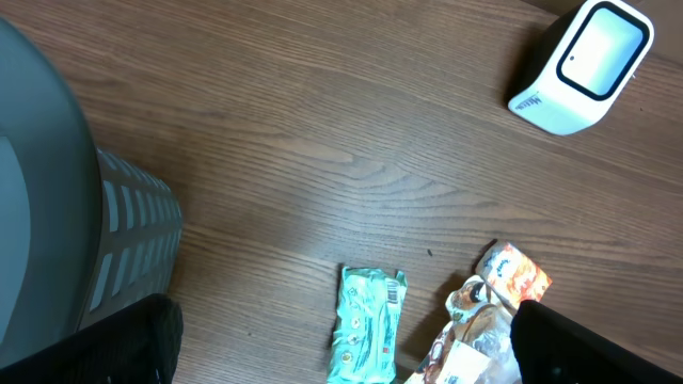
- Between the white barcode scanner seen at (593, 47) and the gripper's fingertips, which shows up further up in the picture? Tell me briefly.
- In the picture, the white barcode scanner seen at (593, 47) appears further up.
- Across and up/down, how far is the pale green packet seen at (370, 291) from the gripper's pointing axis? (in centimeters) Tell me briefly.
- Shift 3.0 cm to the right and 18.4 cm down.
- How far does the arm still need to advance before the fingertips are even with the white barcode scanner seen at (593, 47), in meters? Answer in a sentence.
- Along the tool axis, the white barcode scanner seen at (593, 47) sits beyond the tool tip by 0.320 m.
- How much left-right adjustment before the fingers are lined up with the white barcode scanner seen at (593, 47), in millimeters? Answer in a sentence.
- The lateral shift required before the jaws line up with the white barcode scanner seen at (593, 47) is 263 mm to the right.
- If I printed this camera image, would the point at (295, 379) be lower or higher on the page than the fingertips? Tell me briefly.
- The point at (295, 379) is lower in the camera image.
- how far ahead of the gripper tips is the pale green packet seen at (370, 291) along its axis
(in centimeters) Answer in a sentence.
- The along-axis distance from the fingertips to the pale green packet seen at (370, 291) works out to 21.4 cm.
